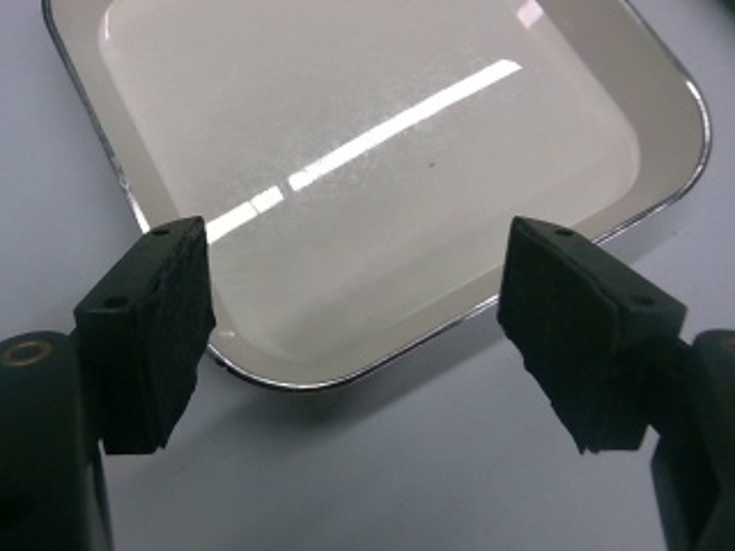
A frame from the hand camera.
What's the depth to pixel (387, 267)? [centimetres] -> The photo places pixel (387, 267) at a depth of 14.0 centimetres.
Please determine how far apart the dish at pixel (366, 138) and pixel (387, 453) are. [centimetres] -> The distance from the dish at pixel (366, 138) to pixel (387, 453) is 8.9 centimetres.
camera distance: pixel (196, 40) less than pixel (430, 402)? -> no
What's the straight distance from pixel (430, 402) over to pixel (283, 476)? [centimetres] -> The straight-line distance between pixel (430, 402) and pixel (283, 476) is 4.2 centimetres.
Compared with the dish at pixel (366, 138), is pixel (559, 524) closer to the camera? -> yes
